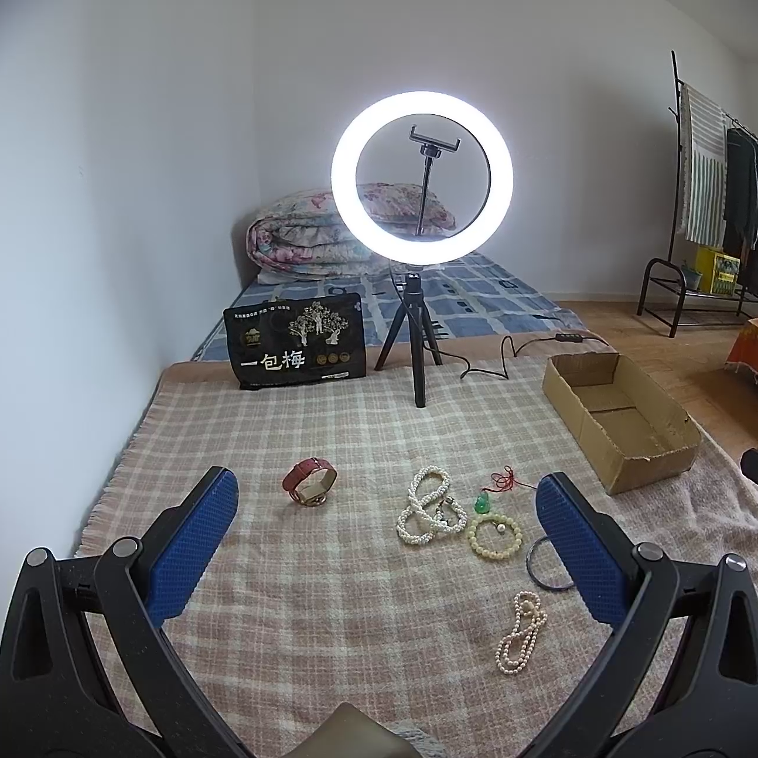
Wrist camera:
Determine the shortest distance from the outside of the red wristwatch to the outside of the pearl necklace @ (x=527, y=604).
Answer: roughly 23.8 centimetres
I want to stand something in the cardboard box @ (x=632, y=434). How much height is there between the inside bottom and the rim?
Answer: roughly 5.7 centimetres
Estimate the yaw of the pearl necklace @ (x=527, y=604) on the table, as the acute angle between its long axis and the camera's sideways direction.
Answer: roughly 62°
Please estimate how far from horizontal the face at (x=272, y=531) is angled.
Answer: roughly 0°
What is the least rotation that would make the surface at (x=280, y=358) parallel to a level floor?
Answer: roughly 75°
